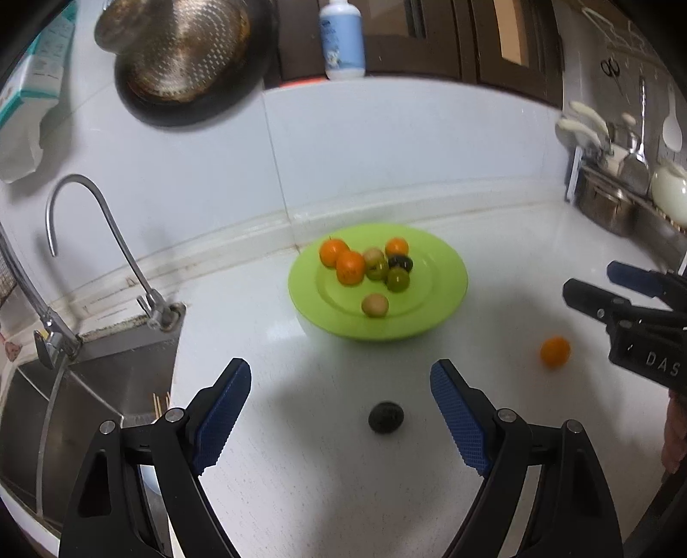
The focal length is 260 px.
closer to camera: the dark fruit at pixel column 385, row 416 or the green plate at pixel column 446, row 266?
dark fruit

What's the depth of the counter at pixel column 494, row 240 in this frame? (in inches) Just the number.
14.8

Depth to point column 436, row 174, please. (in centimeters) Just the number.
40.3

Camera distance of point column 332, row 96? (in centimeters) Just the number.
28.9

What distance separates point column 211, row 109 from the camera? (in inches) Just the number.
9.6

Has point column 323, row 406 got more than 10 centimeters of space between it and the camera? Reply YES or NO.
YES

